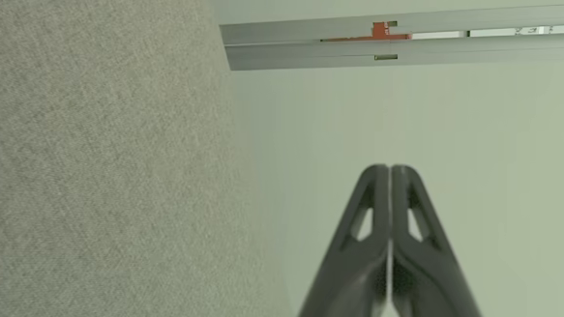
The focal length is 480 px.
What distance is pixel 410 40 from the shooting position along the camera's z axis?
26.26 inches

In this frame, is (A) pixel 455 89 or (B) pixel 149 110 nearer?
(B) pixel 149 110

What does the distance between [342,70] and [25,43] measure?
555mm

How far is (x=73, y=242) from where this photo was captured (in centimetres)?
21.8

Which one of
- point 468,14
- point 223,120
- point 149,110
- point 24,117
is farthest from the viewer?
point 468,14

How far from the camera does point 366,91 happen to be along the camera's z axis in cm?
72.0

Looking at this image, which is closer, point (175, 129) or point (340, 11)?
point (175, 129)

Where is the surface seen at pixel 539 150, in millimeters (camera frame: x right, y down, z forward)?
(412, -14, 705)

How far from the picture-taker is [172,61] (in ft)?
1.015

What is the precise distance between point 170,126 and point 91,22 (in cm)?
8.0

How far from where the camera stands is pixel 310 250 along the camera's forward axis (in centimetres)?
89.3

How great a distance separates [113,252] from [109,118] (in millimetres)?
64

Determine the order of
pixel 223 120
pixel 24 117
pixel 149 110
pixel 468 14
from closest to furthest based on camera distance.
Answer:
1. pixel 24 117
2. pixel 149 110
3. pixel 223 120
4. pixel 468 14

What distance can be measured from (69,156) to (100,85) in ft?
0.131

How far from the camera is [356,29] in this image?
0.680m

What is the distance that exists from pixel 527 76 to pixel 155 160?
22.82 inches

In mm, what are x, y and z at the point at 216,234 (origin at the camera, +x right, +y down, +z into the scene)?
(-45, 54, 355)

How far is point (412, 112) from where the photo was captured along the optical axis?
0.720m

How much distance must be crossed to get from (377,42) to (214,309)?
1.556ft

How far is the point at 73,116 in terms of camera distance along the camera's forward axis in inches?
8.74

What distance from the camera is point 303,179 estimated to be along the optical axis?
820mm

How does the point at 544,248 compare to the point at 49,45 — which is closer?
the point at 49,45

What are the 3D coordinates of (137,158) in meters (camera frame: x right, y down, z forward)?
(-0.073, 0.000, 0.267)
